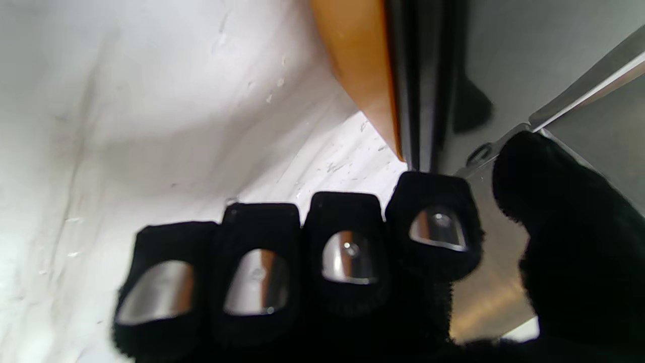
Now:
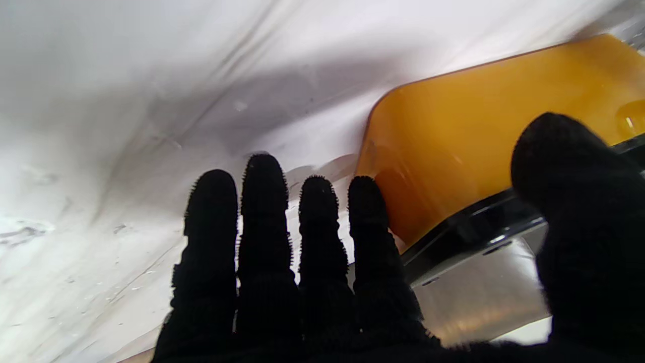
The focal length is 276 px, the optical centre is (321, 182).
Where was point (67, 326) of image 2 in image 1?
[15, 323]
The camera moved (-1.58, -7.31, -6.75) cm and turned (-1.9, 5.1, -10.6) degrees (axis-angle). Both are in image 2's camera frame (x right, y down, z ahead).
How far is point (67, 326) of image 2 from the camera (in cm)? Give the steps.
Same point in image 1: (15, 323)
Lens distortion: too large to triangulate
Estimated depth ≈ 22.4 cm
